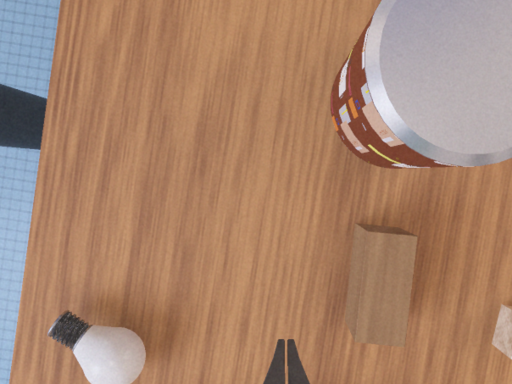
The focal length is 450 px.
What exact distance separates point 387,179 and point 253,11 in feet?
0.41

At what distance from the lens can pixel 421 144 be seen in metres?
0.15

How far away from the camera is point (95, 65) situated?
0.867 ft

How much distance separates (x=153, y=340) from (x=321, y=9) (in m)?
0.22

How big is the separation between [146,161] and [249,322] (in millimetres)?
112

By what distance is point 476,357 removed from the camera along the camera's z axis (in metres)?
0.26

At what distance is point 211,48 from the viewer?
0.26 metres

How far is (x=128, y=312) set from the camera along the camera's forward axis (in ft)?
0.89

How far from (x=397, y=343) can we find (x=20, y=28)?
1124 mm

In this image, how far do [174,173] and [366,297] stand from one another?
0.418 ft

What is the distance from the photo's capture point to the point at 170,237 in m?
0.27

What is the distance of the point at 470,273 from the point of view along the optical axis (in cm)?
25.9

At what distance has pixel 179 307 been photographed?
268 millimetres

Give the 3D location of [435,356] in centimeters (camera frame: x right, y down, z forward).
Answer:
(10.7, 9.8, 26.2)

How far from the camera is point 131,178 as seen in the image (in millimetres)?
266

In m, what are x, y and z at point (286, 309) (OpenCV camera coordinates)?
(0.018, 0.070, 0.265)

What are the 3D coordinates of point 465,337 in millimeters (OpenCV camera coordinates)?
(124, 86, 261)
